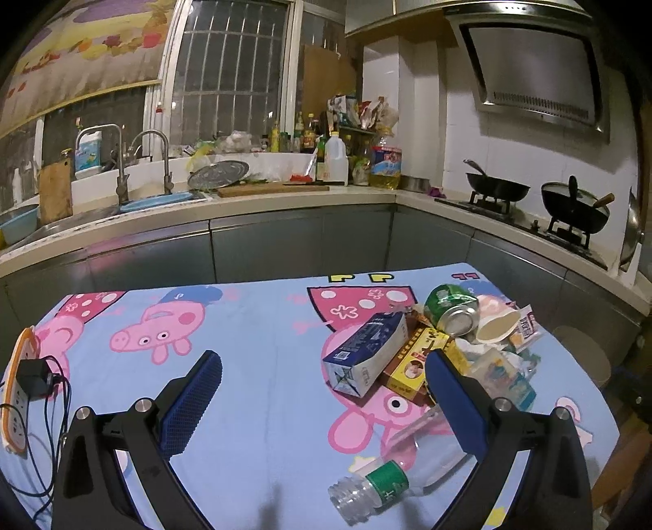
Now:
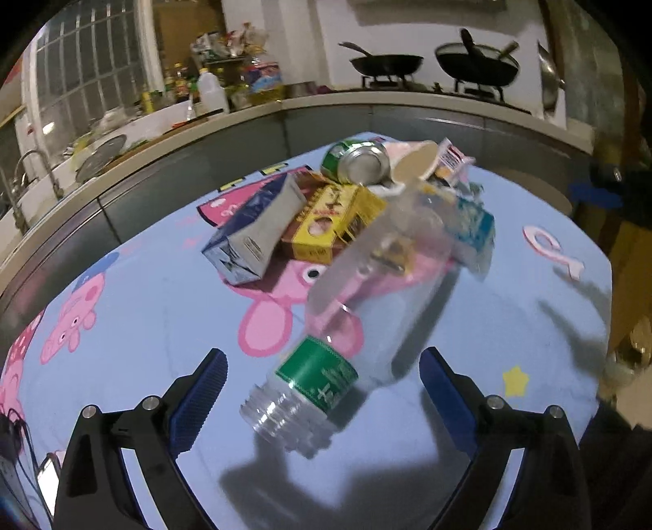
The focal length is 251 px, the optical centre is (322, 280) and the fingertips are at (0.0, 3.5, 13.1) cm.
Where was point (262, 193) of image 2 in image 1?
[382, 329]
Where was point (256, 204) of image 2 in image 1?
[376, 339]
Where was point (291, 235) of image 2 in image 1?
[392, 370]
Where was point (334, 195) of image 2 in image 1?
[430, 341]
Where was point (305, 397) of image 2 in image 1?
[378, 494]
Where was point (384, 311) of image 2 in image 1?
[434, 447]
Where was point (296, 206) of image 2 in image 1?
[400, 343]
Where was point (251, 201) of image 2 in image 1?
[372, 333]
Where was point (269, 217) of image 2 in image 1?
[382, 353]
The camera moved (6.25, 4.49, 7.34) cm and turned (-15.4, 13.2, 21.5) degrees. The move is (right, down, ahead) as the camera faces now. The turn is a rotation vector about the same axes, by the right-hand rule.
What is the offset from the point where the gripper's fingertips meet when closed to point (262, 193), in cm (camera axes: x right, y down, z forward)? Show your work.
In image 1: (382, 329)
Lens distortion: too large to triangulate
Depth ≈ 22.6 cm
Right of the camera ≈ -5.7 cm
Down from the camera ≈ -8.4 cm
From the fingertips = (right, down, depth) − fingertips = (-5.7, -8.4, 22.6) − (0.0, 3.5, 13.1) = (-5.7, -11.9, 9.5) cm
Between the fingers? no
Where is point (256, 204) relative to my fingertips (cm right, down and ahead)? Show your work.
In image 1: (376, 339)
Lens distortion: too large to triangulate
Depth ≈ 21.1 cm
Right of the camera ≈ -5.9 cm
Down from the camera ≈ -6.8 cm
From the fingertips = (right, down, depth) − fingertips = (-5.9, -6.8, 21.1) − (0.0, 3.5, 13.1) = (-5.9, -10.3, 8.0) cm
Between the fingers? no
